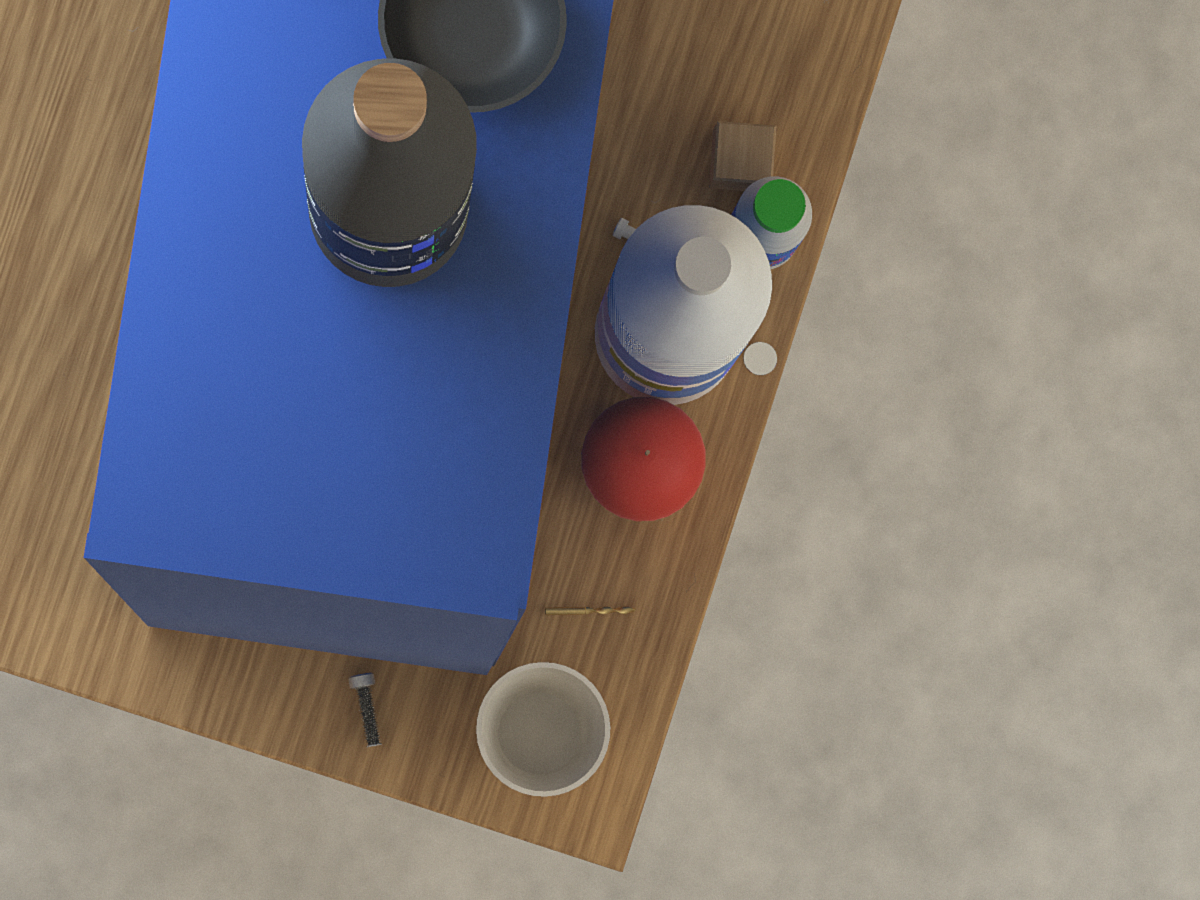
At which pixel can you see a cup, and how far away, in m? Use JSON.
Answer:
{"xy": [543, 729], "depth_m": 2.686}

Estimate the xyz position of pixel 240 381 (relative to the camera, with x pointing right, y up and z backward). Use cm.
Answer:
(-17.0, 3.2, -211.1)

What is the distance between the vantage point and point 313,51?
6.981ft

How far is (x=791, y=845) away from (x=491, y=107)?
60.81 inches

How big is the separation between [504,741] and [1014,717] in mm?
973

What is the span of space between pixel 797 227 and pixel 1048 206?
40.29 inches

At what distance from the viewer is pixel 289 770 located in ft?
11.62

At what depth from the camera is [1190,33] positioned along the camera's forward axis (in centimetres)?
363.5

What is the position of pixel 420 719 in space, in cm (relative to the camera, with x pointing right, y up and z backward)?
(-10.8, -16.2, -268.7)

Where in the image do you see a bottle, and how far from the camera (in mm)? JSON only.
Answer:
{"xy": [388, 171], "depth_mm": 1892}

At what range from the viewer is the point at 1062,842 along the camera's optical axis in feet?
11.71

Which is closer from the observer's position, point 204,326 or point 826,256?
point 204,326

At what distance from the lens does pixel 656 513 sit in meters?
2.66

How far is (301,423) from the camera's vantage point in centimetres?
211.1

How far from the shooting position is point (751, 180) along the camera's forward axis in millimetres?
2692

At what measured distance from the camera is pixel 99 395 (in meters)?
2.70

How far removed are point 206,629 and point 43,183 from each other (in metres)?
0.30

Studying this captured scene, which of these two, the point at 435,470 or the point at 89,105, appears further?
the point at 89,105

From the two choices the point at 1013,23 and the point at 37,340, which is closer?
the point at 37,340
